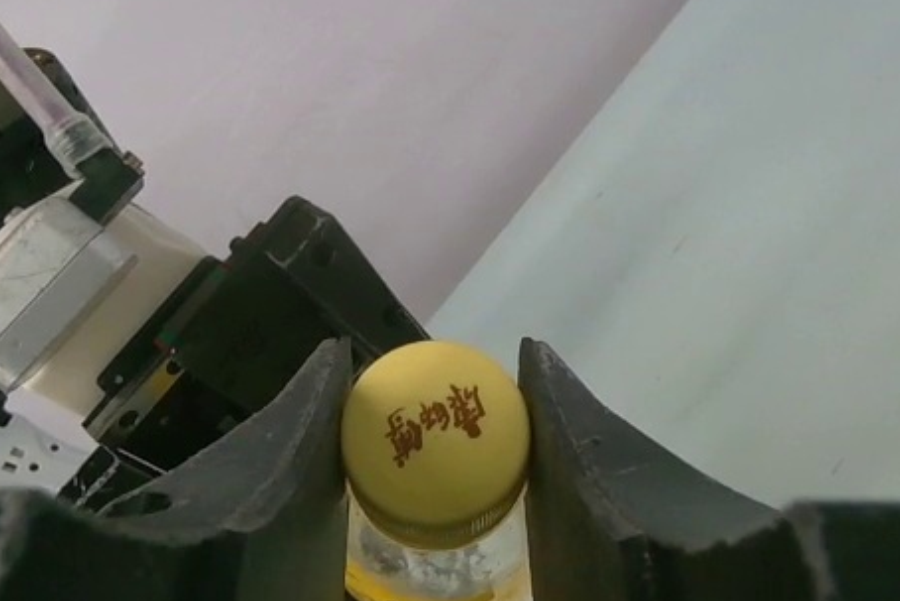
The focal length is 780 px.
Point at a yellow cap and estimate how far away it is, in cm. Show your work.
Location: (435, 427)
Endpoints: (435, 342), (435, 548)
Size in the image = 548 − 342 = 206 px
Real size ≈ 3.2 cm
Depth = focal length × real size ÷ size in the image = 780 × 3.2 ÷ 206 = 12.1 cm
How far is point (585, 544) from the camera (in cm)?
7.7
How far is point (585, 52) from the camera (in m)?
0.89
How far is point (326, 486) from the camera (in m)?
0.10
